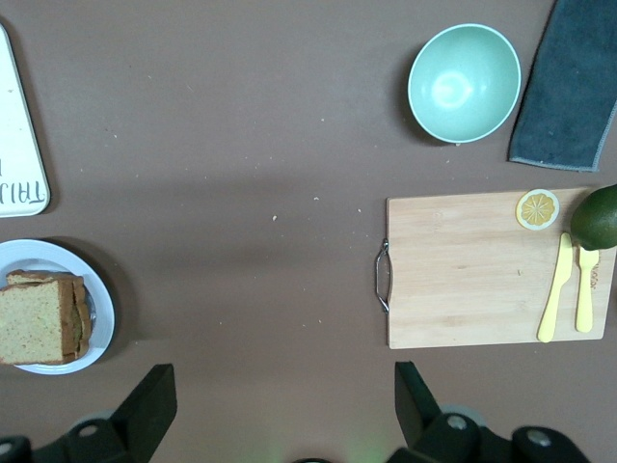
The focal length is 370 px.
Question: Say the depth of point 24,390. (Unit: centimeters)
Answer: Its depth is about 63.1cm.

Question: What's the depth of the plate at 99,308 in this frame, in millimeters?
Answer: Depth: 554mm.

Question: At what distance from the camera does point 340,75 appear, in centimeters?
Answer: Maybe 49.2cm.

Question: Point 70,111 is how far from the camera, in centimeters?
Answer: Estimated at 51.0cm.

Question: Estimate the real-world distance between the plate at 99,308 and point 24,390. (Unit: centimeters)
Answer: Looks like 24.5cm.

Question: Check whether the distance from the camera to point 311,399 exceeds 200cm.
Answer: nope

